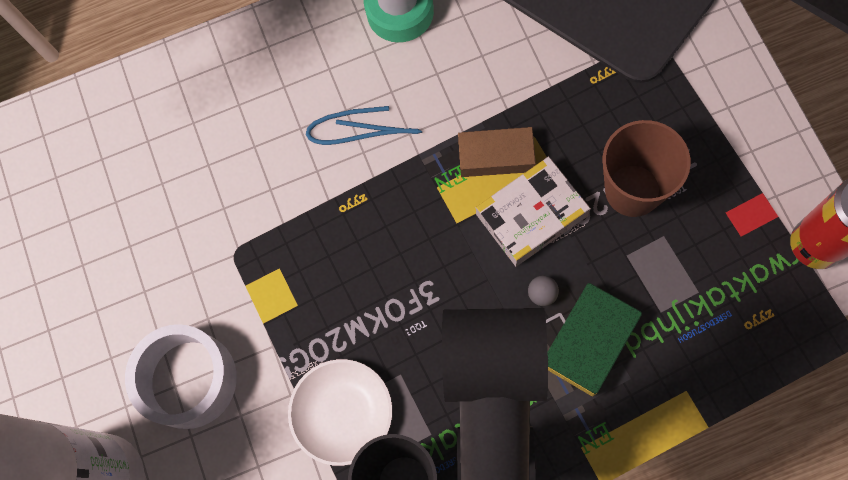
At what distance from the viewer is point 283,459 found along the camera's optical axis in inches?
36.08

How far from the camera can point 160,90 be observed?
1032 mm

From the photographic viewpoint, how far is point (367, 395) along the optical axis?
92.1 cm

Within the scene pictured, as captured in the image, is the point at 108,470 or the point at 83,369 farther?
the point at 83,369

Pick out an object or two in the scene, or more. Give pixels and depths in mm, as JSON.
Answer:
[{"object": "cup", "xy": [643, 166], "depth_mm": 961}]

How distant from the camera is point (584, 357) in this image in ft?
2.930

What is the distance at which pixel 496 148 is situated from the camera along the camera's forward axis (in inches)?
37.72

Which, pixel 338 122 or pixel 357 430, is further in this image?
pixel 338 122

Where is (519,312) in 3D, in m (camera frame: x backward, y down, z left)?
(-0.574, 0.044, -0.058)

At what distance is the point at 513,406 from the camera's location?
57.5 centimetres

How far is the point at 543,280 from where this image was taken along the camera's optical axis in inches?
36.04

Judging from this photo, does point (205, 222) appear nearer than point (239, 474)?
No

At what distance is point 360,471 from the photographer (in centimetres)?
82.4

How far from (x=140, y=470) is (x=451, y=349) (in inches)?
19.03

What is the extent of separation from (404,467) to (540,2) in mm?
505

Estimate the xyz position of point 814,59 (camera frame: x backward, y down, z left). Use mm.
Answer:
(-1720, -327, -708)

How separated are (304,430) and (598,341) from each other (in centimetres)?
29.3

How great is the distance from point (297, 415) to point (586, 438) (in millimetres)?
277
